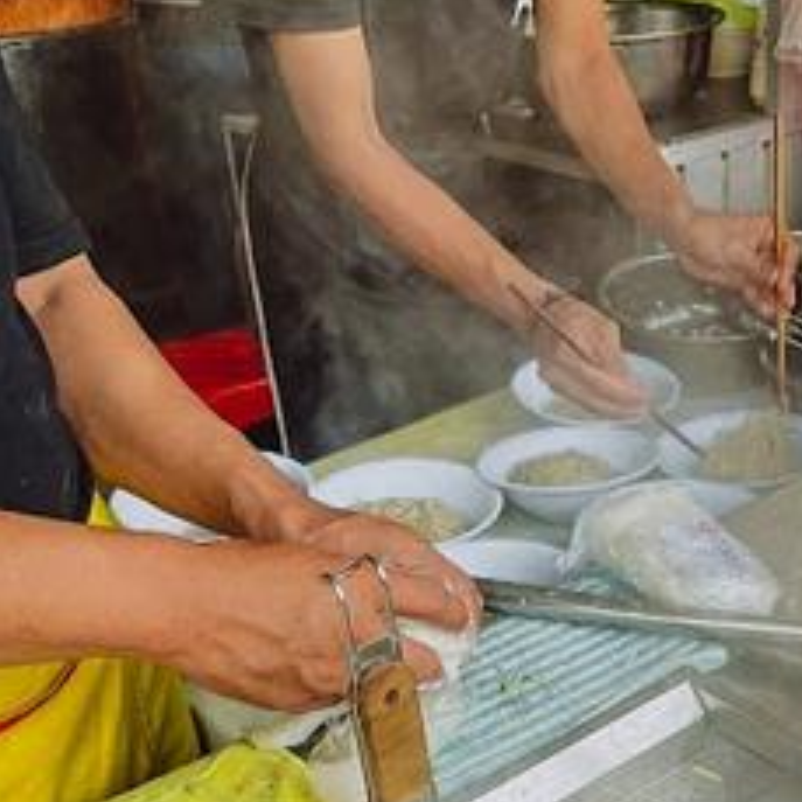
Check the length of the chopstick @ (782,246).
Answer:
Somewhere around 0.25 meters.
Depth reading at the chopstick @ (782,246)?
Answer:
Roughly 1.52 meters from the viewpoint.
